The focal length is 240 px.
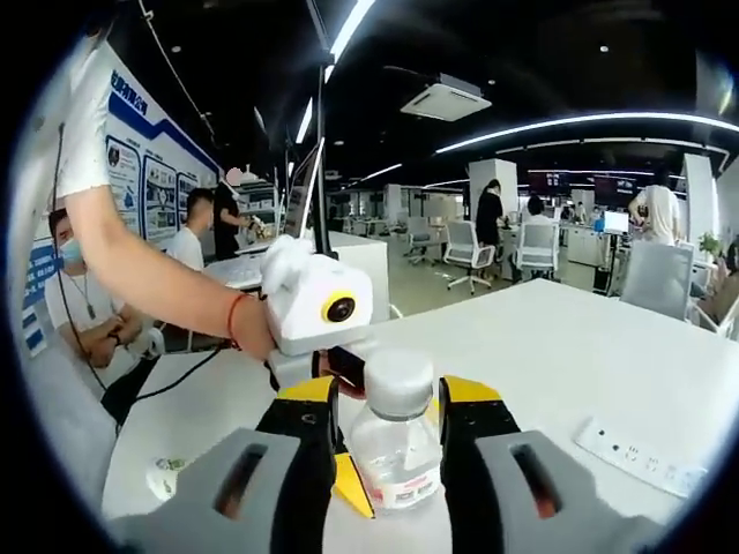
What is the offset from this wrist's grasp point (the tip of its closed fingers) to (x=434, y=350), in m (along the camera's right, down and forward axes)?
(0.080, 0.091, 0.285)

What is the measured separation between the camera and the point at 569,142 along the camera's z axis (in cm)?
359.6

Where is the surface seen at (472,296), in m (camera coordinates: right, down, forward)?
(1.083, 0.333, 2.806)

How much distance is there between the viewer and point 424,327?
1.656ft

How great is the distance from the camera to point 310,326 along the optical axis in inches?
5.97

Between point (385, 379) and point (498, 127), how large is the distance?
4.81m

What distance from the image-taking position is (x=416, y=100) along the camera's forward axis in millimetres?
2583

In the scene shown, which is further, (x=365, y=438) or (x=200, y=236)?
(x=200, y=236)

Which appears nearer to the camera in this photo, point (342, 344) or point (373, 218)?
point (342, 344)

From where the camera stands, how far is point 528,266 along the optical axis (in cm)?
236.8

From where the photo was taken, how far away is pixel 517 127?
3.33 meters

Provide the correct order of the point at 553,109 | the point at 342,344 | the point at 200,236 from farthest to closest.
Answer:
the point at 553,109
the point at 200,236
the point at 342,344

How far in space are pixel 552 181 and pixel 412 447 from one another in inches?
140.39

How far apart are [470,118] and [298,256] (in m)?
4.36

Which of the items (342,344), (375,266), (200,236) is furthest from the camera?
(375,266)

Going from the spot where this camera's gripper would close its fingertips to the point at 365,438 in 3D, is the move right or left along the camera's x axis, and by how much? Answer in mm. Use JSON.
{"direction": "left", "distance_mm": 21}

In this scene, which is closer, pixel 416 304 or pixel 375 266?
pixel 375 266

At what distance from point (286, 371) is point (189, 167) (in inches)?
171.43

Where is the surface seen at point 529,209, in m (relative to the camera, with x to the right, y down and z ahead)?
(1.741, -0.707, 2.474)

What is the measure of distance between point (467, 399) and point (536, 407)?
25.6 cm

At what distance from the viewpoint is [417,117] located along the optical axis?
11.368 feet

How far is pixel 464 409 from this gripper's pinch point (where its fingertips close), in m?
0.05

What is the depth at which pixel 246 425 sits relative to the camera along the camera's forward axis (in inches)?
8.88

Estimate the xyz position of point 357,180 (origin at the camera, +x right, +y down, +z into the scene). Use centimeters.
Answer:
(-60.4, -204.1, 536.7)

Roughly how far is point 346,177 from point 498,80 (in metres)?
3.92

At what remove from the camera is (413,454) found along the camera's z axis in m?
0.10

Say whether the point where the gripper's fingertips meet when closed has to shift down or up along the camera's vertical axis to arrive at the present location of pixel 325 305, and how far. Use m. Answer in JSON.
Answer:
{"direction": "up", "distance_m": 0.032}
